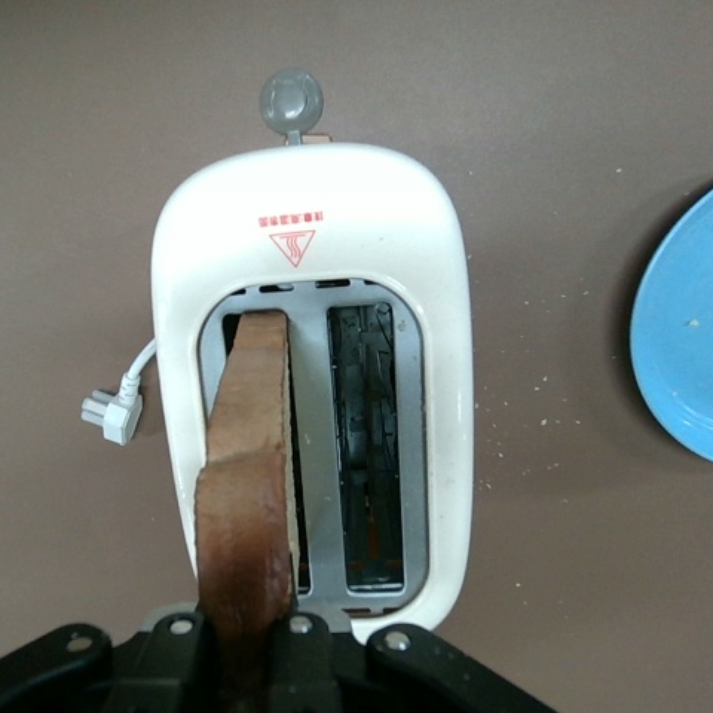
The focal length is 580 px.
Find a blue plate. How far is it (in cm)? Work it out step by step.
Location: (695, 315)
Edge pixels: (695, 205), (695, 452)
Apparent span = 452 - 205 = 247 px
Physical span ≈ 15.3 cm
Depth = focal length × physical span / apparent span = 580 × 15.3 / 247 = 35.9 cm
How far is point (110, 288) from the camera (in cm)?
39.1
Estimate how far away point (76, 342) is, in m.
0.402
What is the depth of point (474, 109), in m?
0.345
